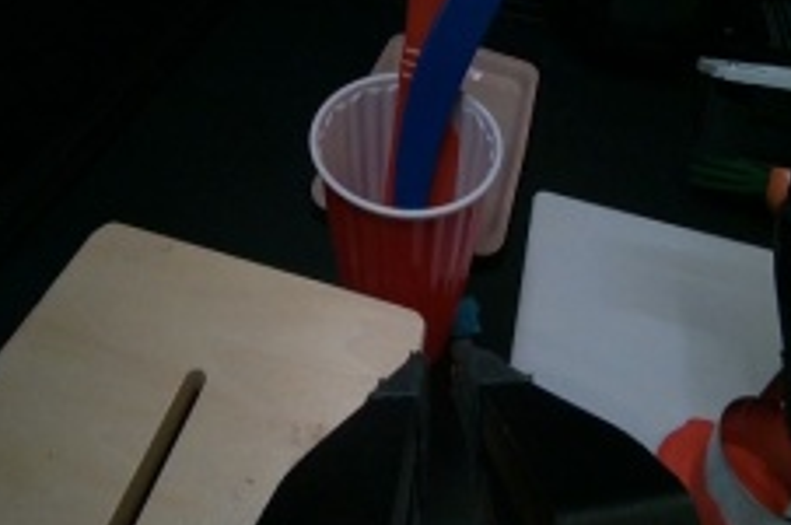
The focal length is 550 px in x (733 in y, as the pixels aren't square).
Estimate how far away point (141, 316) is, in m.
0.206
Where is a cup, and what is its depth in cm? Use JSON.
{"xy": [418, 260], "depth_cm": 26.2}
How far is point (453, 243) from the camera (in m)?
0.263
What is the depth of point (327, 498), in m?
0.080
